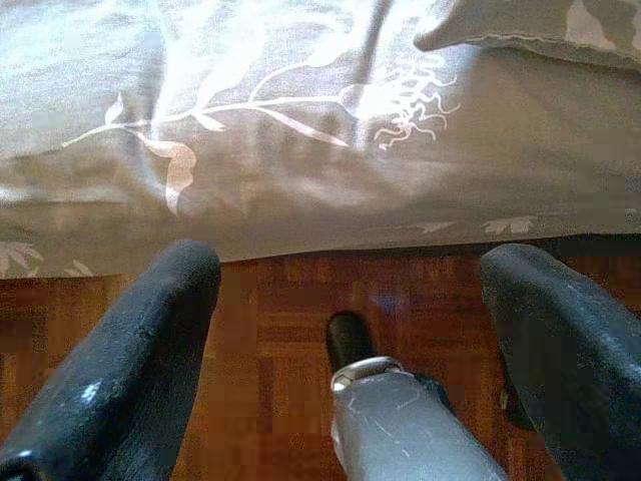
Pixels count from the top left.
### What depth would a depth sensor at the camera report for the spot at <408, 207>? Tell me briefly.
About 27.6 cm.

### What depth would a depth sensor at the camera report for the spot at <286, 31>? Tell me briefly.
About 25.7 cm.

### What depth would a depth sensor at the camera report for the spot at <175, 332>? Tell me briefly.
About 7.0 cm.

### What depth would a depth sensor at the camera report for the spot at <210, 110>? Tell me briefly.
About 25.8 cm.

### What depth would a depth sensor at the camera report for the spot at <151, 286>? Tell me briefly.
About 7.3 cm.

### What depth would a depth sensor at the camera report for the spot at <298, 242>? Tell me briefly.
About 33.8 cm.

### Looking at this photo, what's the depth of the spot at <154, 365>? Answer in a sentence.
It's roughly 6.3 cm from the lens.

